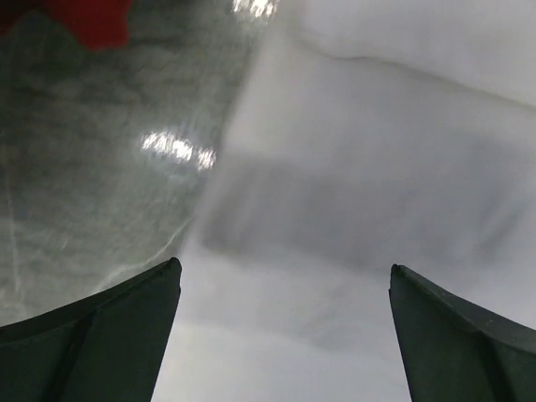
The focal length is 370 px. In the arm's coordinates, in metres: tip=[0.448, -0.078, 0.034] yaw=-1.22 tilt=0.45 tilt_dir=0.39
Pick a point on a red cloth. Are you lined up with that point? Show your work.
Red cloth: pixel (96, 22)
Where the gripper would land: (287, 244)
Offset right in the image: about -0.044 m
Offset up in the image: about 0.086 m
Image right, in the arm's axes = (cos(yaw), sin(yaw)) = (cos(-1.22), sin(-1.22)) = (0.344, -0.939)
Image up, in the arm's axes = (-sin(yaw), cos(yaw)) = (0.939, 0.344)
Move = offset right * image right + offset up * image up = -0.044 * (0.344, -0.939) + 0.086 * (0.939, 0.344) = (0.066, 0.071) m
New position = tip + move = (0.448, -0.078) + (0.066, 0.071) = (0.514, -0.007) m
Length of the move = sqrt(0.066^2 + 0.071^2) = 0.097 m
Lined up (within 0.02 m)? 0.097 >= 0.02, so no
